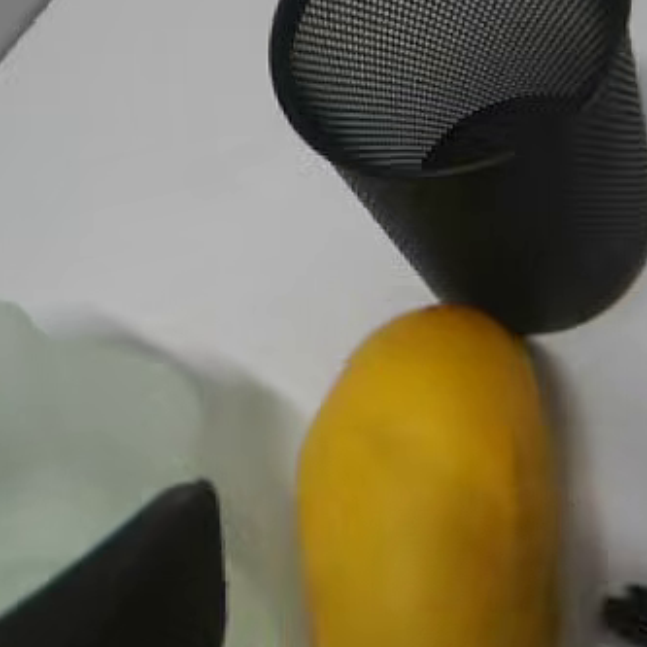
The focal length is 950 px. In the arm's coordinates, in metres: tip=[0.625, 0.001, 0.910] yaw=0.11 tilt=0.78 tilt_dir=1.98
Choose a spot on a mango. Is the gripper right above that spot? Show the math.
Mango: at (424, 546)
Spot straight below the gripper: (617, 625)
Error right in the picture ≈ -0.035 m
Error up in the picture ≈ 0.014 m
Picture right, in the arm's axes = (cos(yaw), sin(yaw)) = (cos(0.11), sin(0.11)) = (0.994, 0.110)
Picture up, in the arm's axes = (-sin(yaw), cos(yaw)) = (-0.110, 0.994)
Move = error right × picture right + error up × picture up = -0.035 × (0.994, 0.110) + 0.014 × (-0.110, 0.994) = (-0.036, 0.010) m
Target = tip + move = (0.625, 0.001) + (-0.036, 0.010) = (0.589, 0.011) m
Length of the move = √((-0.036)² + 0.010²) = 0.037 m
Lined up (within 0.02 m)? 0.037 ≥ 0.02, so no
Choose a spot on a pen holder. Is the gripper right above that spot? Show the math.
Pen holder: at (473, 100)
Spot straight below the gripper: (617, 625)
Error right in the picture ≈ -0.034 m
Error up in the picture ≈ 0.152 m
Picture right, in the arm's axes = (cos(yaw), sin(yaw)) = (cos(0.11), sin(0.11)) = (0.994, 0.110)
Picture up, in the arm's axes = (-sin(yaw), cos(yaw)) = (-0.110, 0.994)
Move = error right × picture right + error up × picture up = -0.034 × (0.994, 0.110) + 0.152 × (-0.110, 0.994) = (-0.051, 0.147) m
Target = tip + move = (0.625, 0.001) + (-0.051, 0.147) = (0.574, 0.148) m
Length of the move = √((-0.051)² + 0.147²) = 0.156 m
Lined up (within 0.02 m)? 0.156 ≥ 0.02, so no
